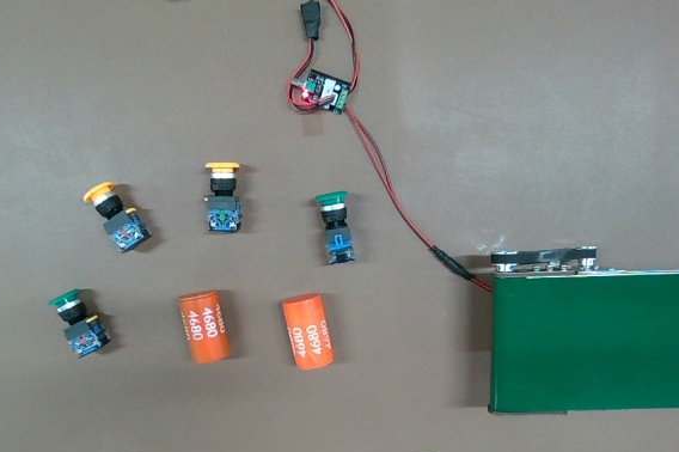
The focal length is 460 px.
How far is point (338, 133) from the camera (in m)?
0.532
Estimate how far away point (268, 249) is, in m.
0.559
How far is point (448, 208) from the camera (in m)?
0.540
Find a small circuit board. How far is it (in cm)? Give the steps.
Location: (323, 89)
Edge pixels: (304, 82), (346, 99)
Span in the image = sqrt((346 - 304)^2 + (99 - 82)^2) = 45 px
Actual span ≈ 5.1 cm
Distance from the camera = focal length * actual span / span in the image = 460 * 5.1 / 45 = 52.1 cm
